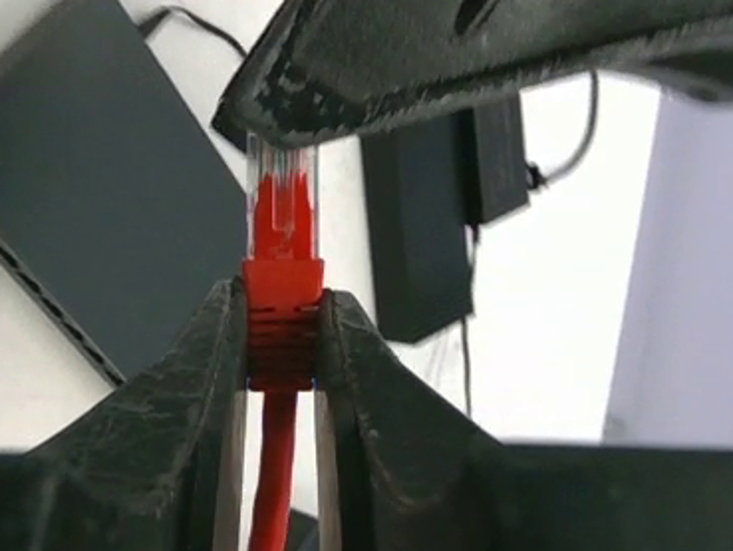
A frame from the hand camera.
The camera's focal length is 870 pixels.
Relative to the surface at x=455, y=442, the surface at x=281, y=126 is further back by 4.9 cm.
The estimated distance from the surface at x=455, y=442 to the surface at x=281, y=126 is 6.5 cm.
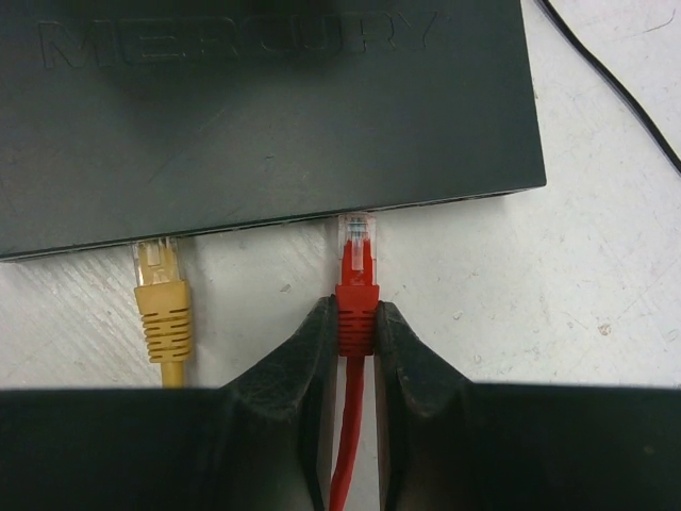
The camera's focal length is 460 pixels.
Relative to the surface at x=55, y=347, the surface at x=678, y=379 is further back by 4.0 cm.
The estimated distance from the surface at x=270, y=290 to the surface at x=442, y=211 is 6.4 cm.
